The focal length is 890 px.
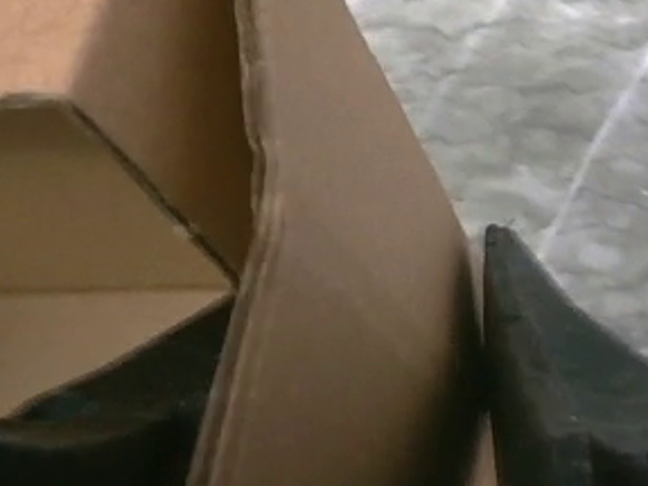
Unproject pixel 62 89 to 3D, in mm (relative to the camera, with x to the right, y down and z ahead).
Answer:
(-26, -16, 92)

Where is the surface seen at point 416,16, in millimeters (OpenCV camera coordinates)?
(23, -57, 221)

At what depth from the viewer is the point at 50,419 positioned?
0.078 metres

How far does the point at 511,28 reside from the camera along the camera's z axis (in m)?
0.216

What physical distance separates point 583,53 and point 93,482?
0.189 meters

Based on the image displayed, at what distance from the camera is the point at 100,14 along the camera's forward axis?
3.75 inches

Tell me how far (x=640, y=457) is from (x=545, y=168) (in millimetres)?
175

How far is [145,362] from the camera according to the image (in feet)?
0.306

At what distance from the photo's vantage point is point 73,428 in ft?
0.236

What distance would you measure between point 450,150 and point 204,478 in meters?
0.152

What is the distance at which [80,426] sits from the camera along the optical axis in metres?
0.073

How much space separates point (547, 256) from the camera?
0.205m

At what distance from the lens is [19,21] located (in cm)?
9.6

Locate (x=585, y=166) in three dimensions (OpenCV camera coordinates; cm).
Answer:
(6.3, -1.8, 20.7)

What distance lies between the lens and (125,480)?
2.12 inches
